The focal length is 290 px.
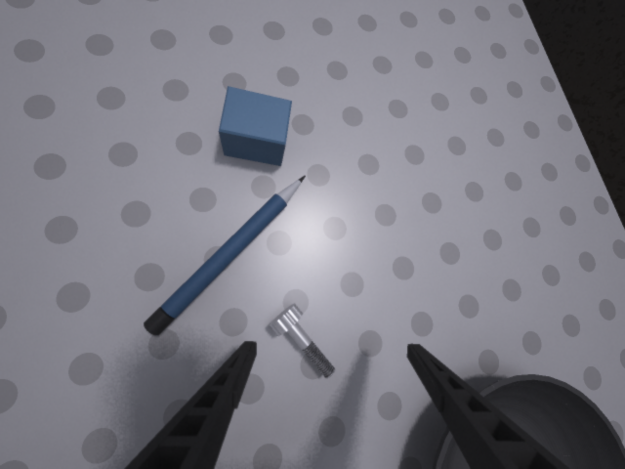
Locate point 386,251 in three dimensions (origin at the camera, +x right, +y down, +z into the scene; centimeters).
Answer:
(5.0, 1.2, 19.3)

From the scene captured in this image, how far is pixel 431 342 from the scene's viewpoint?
18.7cm

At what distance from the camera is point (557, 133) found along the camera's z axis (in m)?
0.24

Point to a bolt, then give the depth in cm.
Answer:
(301, 338), 15.9 cm

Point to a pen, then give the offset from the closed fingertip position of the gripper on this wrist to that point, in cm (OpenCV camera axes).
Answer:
(219, 261), offset (-6.2, -4.0, 2.5)

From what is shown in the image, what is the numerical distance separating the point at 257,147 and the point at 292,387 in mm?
141

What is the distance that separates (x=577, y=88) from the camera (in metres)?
0.43

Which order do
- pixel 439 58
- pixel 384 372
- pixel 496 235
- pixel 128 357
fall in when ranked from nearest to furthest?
pixel 128 357, pixel 384 372, pixel 496 235, pixel 439 58

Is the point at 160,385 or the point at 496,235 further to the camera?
the point at 496,235

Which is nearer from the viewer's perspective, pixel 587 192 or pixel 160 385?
pixel 160 385

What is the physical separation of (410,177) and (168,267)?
0.562 ft

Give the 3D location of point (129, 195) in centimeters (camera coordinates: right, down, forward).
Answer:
(-10.8, -2.3, 16.9)

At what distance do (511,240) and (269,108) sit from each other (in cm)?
19.7

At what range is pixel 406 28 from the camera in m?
0.23

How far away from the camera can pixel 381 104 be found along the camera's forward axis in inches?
8.47

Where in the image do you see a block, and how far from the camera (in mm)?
(254, 126), 159 mm

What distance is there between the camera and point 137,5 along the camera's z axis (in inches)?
7.57

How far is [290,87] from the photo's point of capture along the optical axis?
0.20 m

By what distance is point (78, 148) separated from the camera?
6.63 inches

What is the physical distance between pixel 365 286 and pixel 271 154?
10.2cm
